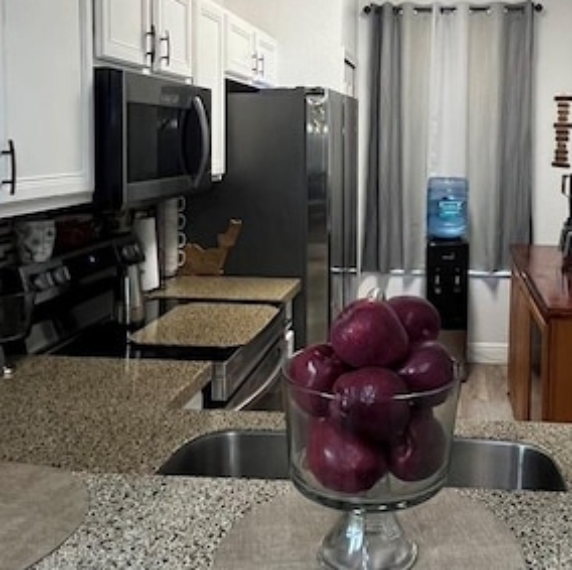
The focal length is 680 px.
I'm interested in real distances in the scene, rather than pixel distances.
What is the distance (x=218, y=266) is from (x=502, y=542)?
2.33 m

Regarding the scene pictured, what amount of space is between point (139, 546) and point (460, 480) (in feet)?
2.47

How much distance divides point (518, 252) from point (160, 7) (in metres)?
2.58

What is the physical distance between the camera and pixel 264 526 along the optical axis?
3.18 feet

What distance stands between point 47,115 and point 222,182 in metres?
1.45

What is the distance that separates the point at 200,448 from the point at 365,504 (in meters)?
0.81

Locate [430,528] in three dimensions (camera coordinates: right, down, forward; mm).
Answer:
(195, 313, 929)

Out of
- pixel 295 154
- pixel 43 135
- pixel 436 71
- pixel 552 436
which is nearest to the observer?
pixel 552 436

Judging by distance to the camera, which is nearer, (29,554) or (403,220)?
(29,554)

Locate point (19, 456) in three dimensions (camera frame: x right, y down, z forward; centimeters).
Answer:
(-48, 30, 144)

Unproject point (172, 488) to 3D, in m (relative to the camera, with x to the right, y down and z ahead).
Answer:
(-0.15, 0.29, 1.10)

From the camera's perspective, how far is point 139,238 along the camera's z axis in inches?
108

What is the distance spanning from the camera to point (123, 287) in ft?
8.00

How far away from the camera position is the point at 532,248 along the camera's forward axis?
4017mm

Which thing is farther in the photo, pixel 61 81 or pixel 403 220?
pixel 403 220

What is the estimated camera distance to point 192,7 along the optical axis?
8.12ft

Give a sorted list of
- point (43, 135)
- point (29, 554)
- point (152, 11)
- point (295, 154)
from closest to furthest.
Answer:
point (29, 554) → point (43, 135) → point (152, 11) → point (295, 154)

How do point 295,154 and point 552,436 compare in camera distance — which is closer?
point 552,436

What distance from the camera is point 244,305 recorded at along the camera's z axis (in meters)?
2.63

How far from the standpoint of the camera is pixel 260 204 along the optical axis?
3.03m

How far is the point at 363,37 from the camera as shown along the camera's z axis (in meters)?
4.38

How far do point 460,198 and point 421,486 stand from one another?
3.86 m

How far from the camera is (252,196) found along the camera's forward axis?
9.95 feet
